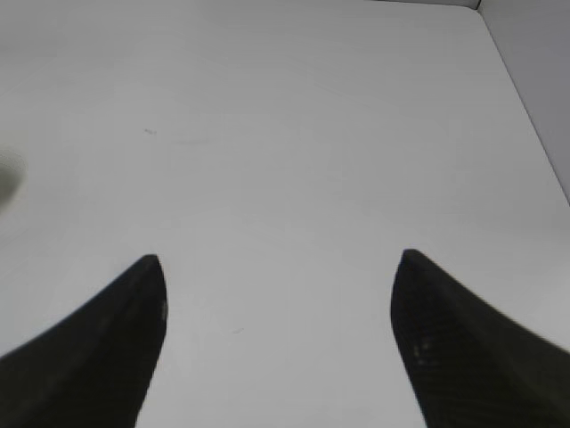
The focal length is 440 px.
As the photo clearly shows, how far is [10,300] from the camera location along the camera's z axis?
1.068ft

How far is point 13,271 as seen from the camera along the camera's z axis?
33.9 centimetres

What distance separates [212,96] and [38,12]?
26.7 cm

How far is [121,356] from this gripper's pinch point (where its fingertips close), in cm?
4.6

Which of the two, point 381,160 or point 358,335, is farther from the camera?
point 381,160

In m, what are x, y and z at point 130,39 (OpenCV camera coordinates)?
(-0.186, -0.188, 0.524)

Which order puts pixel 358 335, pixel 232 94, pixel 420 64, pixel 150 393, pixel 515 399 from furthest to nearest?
pixel 420 64 > pixel 232 94 > pixel 358 335 > pixel 150 393 > pixel 515 399

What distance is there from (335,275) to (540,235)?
7.45 inches

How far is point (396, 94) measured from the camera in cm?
49.2

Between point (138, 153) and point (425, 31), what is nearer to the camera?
point (138, 153)

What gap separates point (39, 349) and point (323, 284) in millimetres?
286

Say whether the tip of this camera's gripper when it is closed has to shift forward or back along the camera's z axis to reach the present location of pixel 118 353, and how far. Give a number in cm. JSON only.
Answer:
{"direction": "back", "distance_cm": 3.4}

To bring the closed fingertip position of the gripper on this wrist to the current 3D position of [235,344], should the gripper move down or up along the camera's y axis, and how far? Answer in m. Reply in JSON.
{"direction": "down", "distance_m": 0.080}

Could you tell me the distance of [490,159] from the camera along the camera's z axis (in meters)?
0.440

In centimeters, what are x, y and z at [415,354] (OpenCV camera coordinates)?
(3.1, 3.8, 10.8)

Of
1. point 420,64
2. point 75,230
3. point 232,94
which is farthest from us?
point 420,64

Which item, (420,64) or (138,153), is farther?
(420,64)

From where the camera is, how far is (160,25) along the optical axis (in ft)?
1.789

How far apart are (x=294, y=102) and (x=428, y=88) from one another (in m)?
0.157

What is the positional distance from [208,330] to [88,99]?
11.22 inches

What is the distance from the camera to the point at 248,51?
0.524 meters

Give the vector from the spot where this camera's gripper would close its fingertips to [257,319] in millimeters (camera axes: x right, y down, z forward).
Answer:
(-21, 66, 207)

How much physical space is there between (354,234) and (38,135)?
315 millimetres

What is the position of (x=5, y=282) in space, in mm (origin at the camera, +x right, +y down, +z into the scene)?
(-213, 64, 334)

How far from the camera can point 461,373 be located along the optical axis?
0.085m

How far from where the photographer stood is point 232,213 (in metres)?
0.383

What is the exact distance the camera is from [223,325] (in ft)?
1.062
